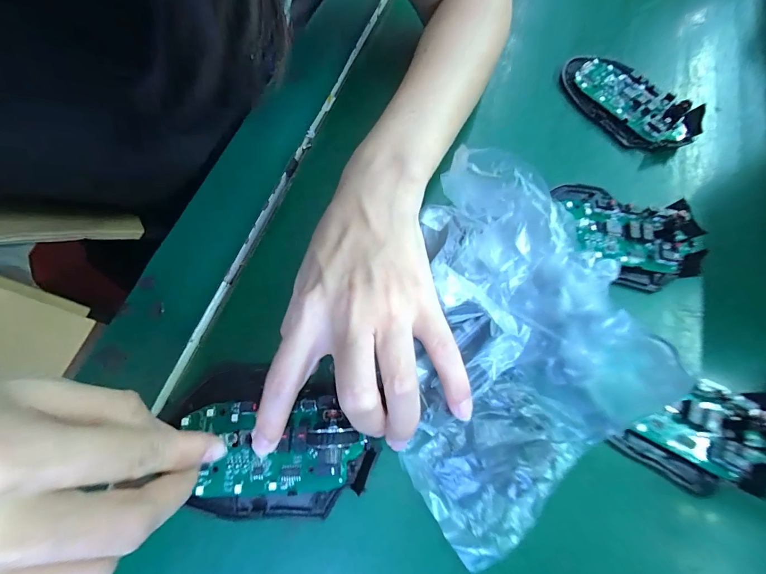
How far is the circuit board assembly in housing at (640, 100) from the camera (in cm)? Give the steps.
Opposite edges: (560, 74), (694, 140)
Actual span ≈ 12.1 cm
Span in the image = √((694 - 560)² + (140 - 74)²) = 149 px
Focal length ≈ 340 px
Distance from the camera = focal length × actual span / span in the image = 340 × 12.1 / 149 = 27.6 cm
